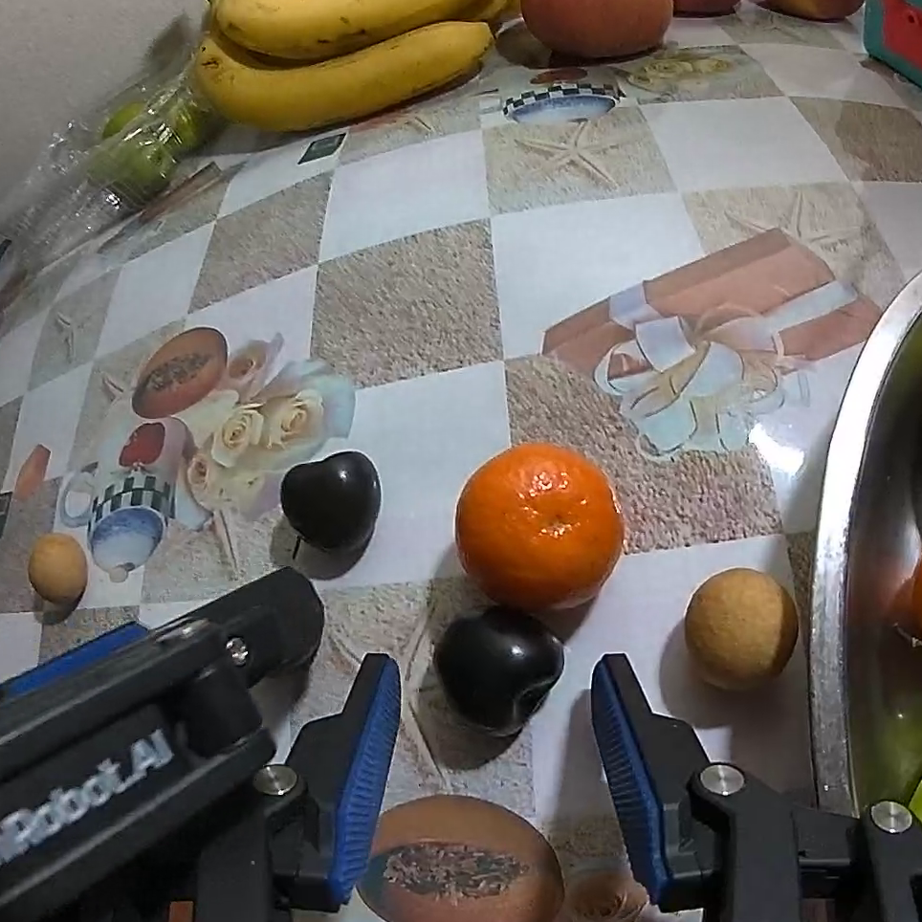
**Question:** Which direction, as seen by the camera, would carry the small tan round fruit at (739,624) away from the orange at (537,515) rather than toward it: right or left?
**Answer:** right

**Question:** If this picture were rotated 180 degrees, would the orange at (537,515) end up to the left or right of the small tan round fruit at (739,624)?
**Answer:** right

